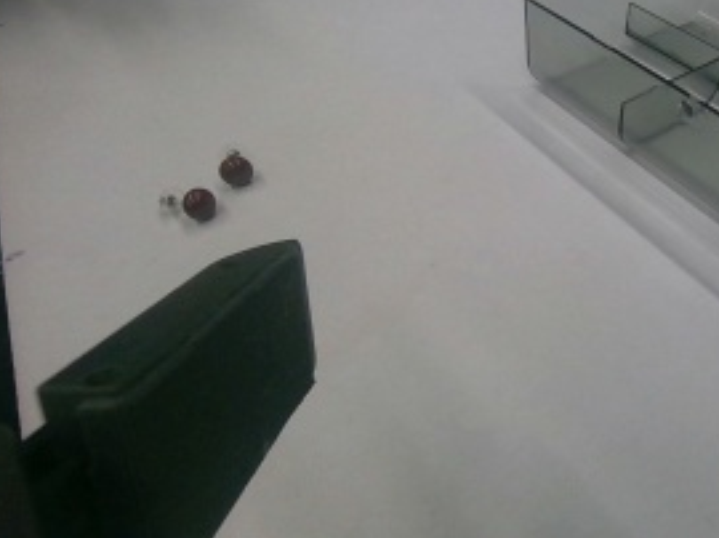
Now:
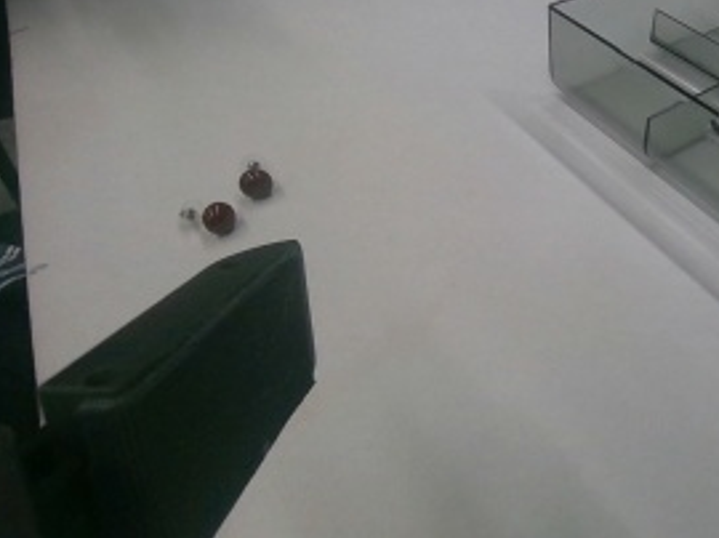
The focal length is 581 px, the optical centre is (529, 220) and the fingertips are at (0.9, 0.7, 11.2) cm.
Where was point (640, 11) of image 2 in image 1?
[615, 5]
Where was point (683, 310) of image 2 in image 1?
[659, 287]
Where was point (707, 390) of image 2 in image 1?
[684, 363]
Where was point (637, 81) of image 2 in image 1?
[613, 70]
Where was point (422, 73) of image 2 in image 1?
[401, 65]
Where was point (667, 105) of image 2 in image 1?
[641, 90]
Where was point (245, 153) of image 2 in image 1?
[226, 142]
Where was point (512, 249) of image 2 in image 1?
[491, 231]
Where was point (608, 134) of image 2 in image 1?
[585, 122]
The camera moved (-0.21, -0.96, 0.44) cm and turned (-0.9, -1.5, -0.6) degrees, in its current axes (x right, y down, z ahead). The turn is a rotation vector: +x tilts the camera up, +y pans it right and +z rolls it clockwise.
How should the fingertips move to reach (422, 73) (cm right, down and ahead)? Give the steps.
Same point in image 1: (401, 65)
Lens distortion: small
With the camera's turn undone = (401, 65) rotated by (0.9, 1.5, 0.6) degrees = (418, 55)
Parallax in y = 55 - 73 = -18 px
Pixels from centre = 55 - 220 = -165 px
Depth = (focal length * move down - pixels from centre * move ahead) / parallax = (581 * (-0.96) - (-165) * 0.44) / (-18) = (-557.76 - (-72.6)) / (-18) = -485.16 / (-18) = 27.0 cm
Right of the camera = (x - centre x) * depth / focal length = (422 - 529) * 27.0 / 581 = -5.0 cm
Down from the camera = (y - centre y) * depth / focal length = (73 - 220) * 27.0 / 581 = -6.8 cm
From the fingertips = (right, down, depth) - fingertips = (-5.0, -6.8, 27.0) - (0.9, 0.7, 11.2) = (-5.9, -7.5, 15.8) cm
Between the fingers? no
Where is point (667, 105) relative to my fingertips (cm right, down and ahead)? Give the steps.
Same point in image 1: (641, 90)
Lens distortion: small
With the camera's turn undone = (641, 90) rotated by (0.9, 1.5, 0.6) degrees = (659, 81)
Parallax in y = 81 - 105 = -24 px
Pixels from centre = 81 - 220 = -139 px
Depth = (focal length * move down - pixels from centre * move ahead) / parallax = (581 * (-0.96) - (-139) * 0.44) / (-24) = (-557.76 - (-61.16)) / (-24) = -496.6 / (-24) = 20.7 cm
Right of the camera = (x - centre x) * depth / focal length = (667 - 529) * 20.7 / 581 = 4.9 cm
Down from the camera = (y - centre y) * depth / focal length = (105 - 220) * 20.7 / 581 = -4.1 cm
From the fingertips = (right, down, depth) - fingertips = (4.9, -4.1, 20.7) - (0.9, 0.7, 11.2) = (4.0, -4.8, 9.5) cm
Between the fingers? no
